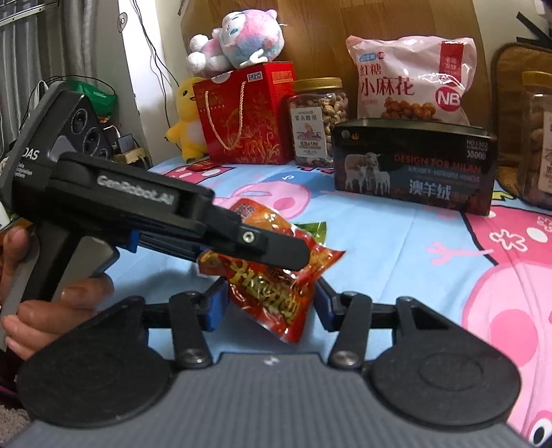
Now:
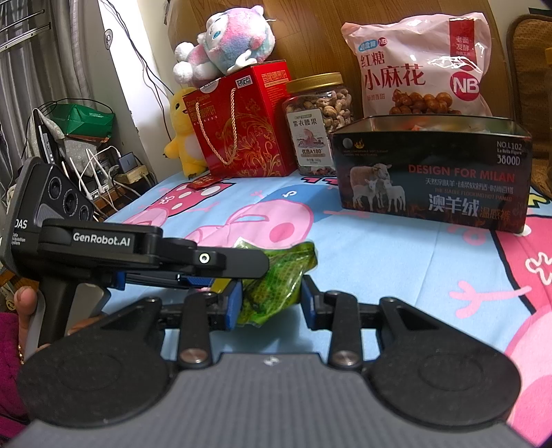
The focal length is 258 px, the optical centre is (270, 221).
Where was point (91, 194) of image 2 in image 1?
hidden
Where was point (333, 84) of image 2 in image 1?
[334, 87]
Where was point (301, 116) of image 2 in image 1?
[303, 112]
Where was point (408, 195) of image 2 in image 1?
[392, 180]
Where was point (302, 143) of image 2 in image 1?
[301, 135]
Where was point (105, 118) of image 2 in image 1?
[108, 99]
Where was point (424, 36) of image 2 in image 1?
[418, 54]
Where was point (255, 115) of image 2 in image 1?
[261, 107]
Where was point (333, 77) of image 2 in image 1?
[334, 81]
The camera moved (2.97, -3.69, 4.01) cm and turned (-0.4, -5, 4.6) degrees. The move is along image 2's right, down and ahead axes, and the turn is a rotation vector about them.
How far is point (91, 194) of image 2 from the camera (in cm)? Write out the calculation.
Same point in image 1: hidden, so can't triangulate
Depth by eye ≈ 70.1 cm
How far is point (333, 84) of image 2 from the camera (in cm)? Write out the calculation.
Same point in image 1: (334, 87)
Lens distortion: too large to triangulate
Depth by eye ≈ 32.5 cm
